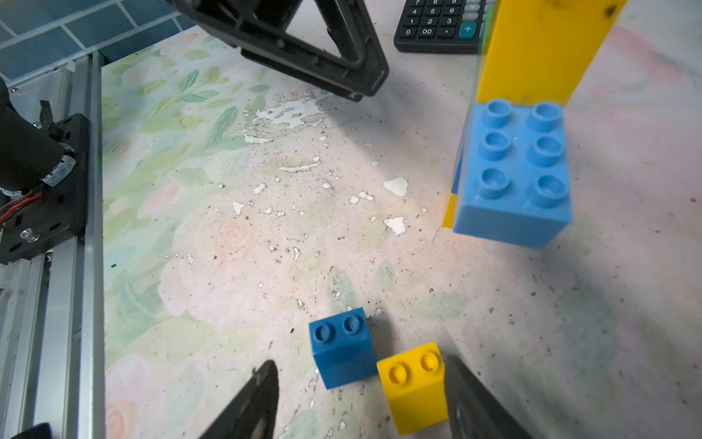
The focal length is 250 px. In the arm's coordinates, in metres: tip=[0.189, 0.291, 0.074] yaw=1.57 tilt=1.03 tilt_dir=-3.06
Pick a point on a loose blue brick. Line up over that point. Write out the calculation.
Loose blue brick: pixel (342, 348)
Where the gripper would land: (368, 377)
Error right in the image ≈ -0.012 m
Error up in the image ≈ 0.011 m
Image right, in the arm's axes = (cos(yaw), sin(yaw)) = (cos(1.57), sin(1.57)) = (0.001, 1.000)
Image up, in the arm's axes = (-sin(yaw), cos(yaw)) = (-1.000, 0.001)
Move = error right × image right + error up × image up = -0.012 × (0.001, 1.000) + 0.011 × (-1.000, 0.001) = (-0.011, -0.012) m
New position = tip + move = (0.189, 0.291) + (-0.011, -0.012) = (0.178, 0.279) m
Distance to move = √((-0.011)² + (-0.012)²) = 0.016 m
Lined up to begin with (within 0.02 m)? 0.016 < 0.02, so yes
